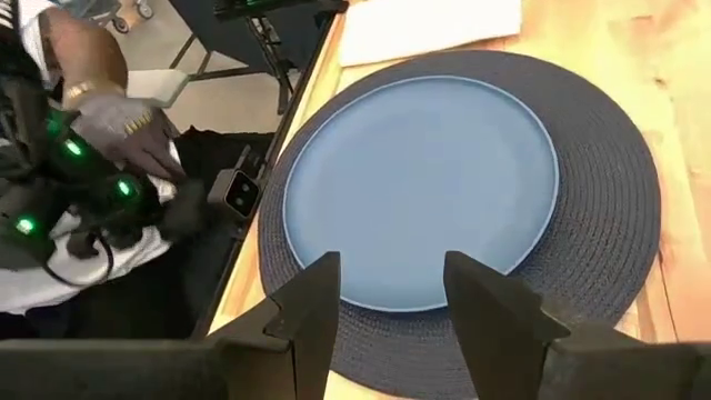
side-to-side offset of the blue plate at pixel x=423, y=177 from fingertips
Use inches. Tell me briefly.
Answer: About 2.2in right.
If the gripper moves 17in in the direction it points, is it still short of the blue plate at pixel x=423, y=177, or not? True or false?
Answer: false
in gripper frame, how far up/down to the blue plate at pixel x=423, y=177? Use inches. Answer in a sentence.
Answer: Go 1.9in down.
